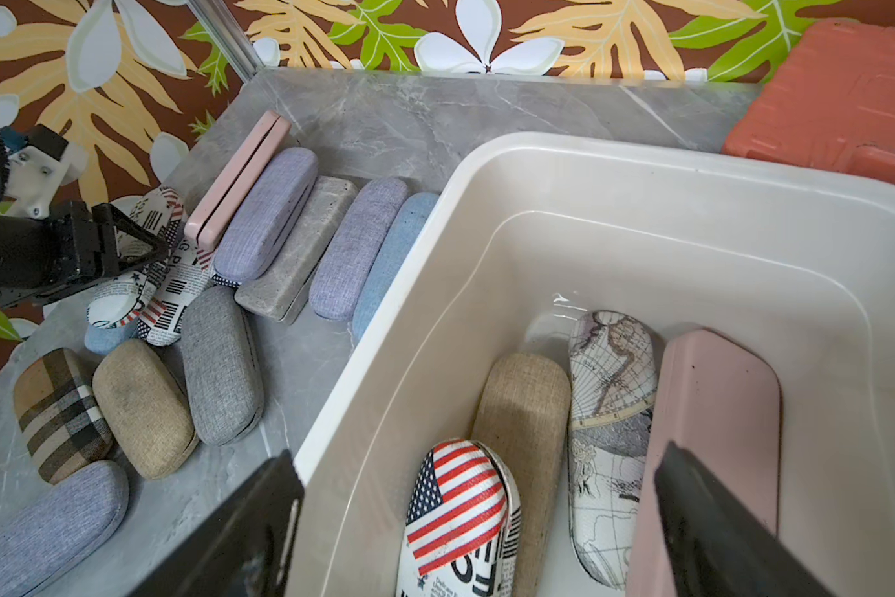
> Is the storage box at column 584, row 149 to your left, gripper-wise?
No
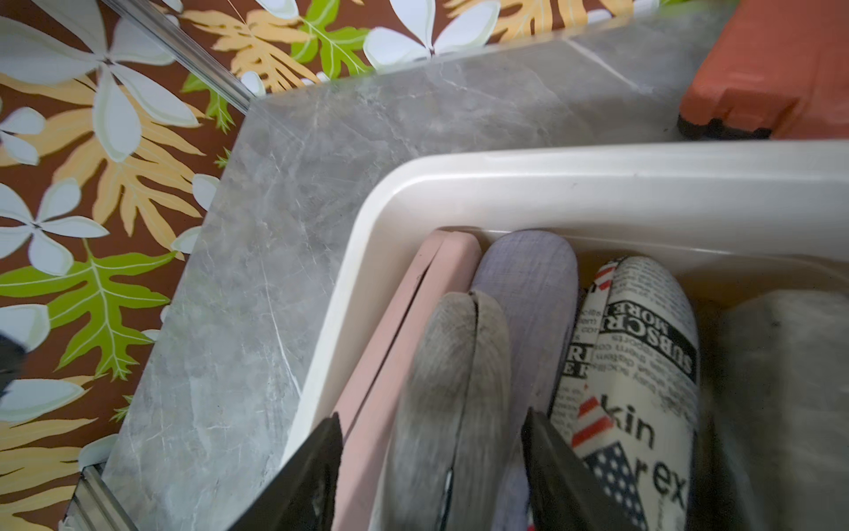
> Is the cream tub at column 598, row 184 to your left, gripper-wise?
No
